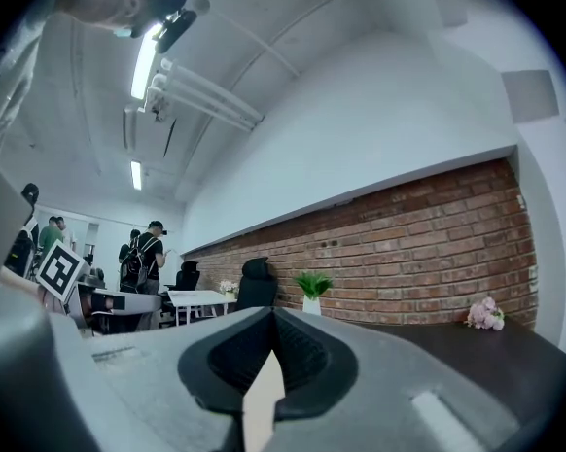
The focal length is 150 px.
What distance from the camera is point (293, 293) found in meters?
0.99

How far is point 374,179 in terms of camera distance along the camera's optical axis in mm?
652

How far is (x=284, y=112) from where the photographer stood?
133.4 centimetres

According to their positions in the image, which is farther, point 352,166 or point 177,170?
point 177,170

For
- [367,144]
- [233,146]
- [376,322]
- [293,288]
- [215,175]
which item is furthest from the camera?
[215,175]

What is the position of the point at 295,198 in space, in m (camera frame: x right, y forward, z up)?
(0.084, 0.999, 0.187)

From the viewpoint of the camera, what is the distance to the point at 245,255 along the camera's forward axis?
1.52 metres

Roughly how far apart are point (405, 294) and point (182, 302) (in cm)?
153.9

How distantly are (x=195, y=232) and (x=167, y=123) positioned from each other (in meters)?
1.98

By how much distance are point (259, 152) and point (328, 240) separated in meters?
1.20

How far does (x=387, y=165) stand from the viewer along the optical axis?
2.017ft

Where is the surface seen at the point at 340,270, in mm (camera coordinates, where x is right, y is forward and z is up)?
(338, 805, -256)

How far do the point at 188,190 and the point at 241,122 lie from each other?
283.6 cm

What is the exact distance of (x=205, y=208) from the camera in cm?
243.7

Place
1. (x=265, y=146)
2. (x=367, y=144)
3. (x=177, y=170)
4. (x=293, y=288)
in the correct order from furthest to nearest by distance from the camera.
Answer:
(x=177, y=170), (x=265, y=146), (x=293, y=288), (x=367, y=144)

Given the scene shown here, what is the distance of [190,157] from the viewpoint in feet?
8.12

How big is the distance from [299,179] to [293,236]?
1.388 feet

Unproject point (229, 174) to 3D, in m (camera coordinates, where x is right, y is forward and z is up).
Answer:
(-0.734, 1.929, 0.731)

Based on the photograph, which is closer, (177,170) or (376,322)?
(376,322)

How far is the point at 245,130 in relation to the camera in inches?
68.49

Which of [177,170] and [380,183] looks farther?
[177,170]

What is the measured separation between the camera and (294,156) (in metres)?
1.09

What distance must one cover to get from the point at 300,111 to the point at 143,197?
15.952 feet
